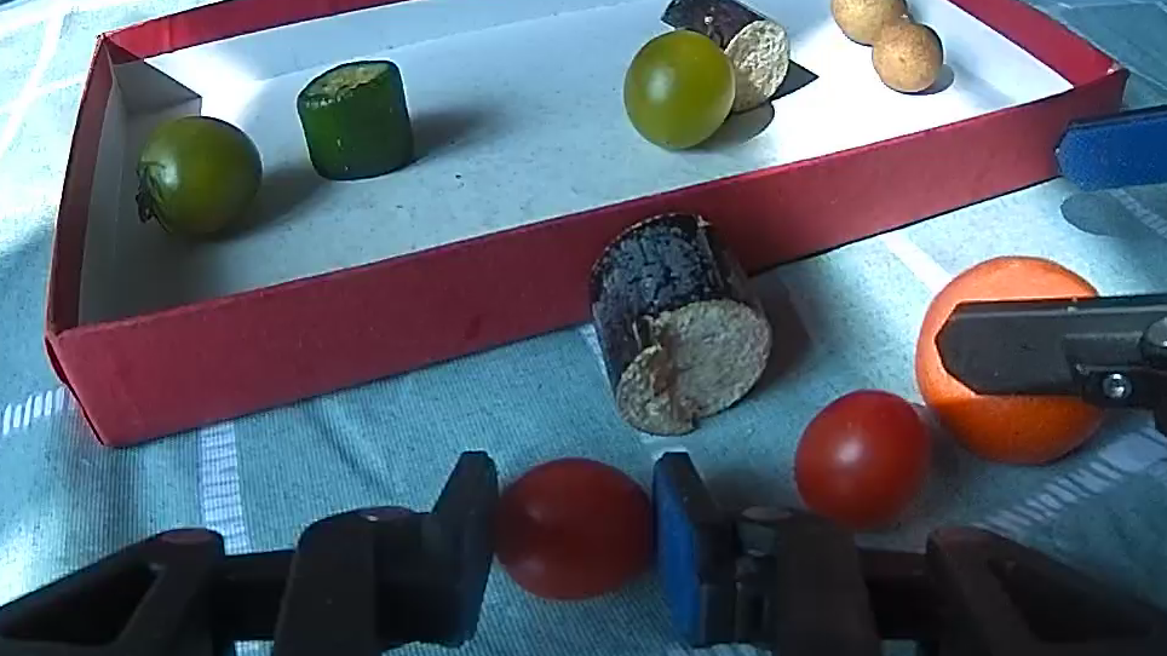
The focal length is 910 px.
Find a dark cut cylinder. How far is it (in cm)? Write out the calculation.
Pixel: (679, 321)
Edges: (626, 231), (716, 411)
Size in pixels = √((716 − 626)² + (411 − 231)²) = 201 px
Physical size ≈ 4.2 cm
Depth = focal length × physical size ÷ size in pixels = 910 × 4.2 ÷ 201 = 19.0 cm
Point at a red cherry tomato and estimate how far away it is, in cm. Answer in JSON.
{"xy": [573, 523], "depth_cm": 13.8}
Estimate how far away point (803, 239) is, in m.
0.23
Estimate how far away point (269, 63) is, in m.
0.33
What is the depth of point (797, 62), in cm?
33.4
